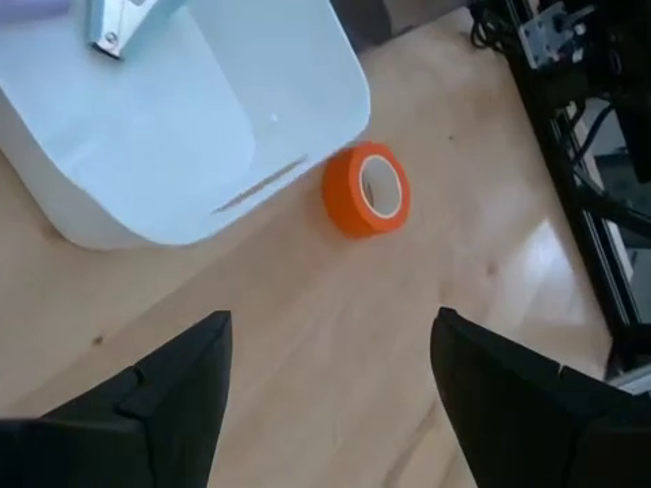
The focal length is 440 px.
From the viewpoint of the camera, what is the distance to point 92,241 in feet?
0.556

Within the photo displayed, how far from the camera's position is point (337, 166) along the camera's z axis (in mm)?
290

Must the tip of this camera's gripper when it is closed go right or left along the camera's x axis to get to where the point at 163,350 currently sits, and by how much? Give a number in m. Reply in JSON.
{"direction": "left", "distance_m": 0.031}

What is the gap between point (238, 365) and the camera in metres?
0.230

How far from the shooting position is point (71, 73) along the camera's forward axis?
0.621 ft

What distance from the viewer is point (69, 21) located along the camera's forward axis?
18.9cm

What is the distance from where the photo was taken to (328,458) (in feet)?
0.861

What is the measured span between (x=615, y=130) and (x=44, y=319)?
35.36 inches

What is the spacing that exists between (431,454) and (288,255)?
19.2 cm

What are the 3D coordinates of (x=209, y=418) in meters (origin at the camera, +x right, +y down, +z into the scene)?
(-0.023, 0.034, 0.084)

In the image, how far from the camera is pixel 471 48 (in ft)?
1.566

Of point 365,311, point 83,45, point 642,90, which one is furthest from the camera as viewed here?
point 642,90

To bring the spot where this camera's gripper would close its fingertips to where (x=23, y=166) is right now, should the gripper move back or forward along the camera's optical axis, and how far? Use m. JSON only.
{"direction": "forward", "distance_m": 0.044}

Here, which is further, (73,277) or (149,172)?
(149,172)

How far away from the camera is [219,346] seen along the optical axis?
0.089 meters

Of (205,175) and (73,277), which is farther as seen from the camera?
(205,175)

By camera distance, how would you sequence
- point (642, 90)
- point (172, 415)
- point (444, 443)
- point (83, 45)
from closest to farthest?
point (172, 415) < point (83, 45) < point (444, 443) < point (642, 90)

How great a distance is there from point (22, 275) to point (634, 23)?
58.0 cm

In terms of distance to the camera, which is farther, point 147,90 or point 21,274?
point 147,90

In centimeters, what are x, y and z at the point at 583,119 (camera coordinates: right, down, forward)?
(32.4, -15.7, 58.2)

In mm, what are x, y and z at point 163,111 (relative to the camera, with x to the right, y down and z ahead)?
(-83, -68, 218)

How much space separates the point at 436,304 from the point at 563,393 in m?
0.300

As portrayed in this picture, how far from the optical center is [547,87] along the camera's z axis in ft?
1.760

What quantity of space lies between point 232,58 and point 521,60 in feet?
1.371

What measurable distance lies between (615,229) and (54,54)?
709mm

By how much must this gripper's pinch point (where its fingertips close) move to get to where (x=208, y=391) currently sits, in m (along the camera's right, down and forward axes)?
(-0.023, 0.008, -0.027)

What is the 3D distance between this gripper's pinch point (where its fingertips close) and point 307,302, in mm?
161
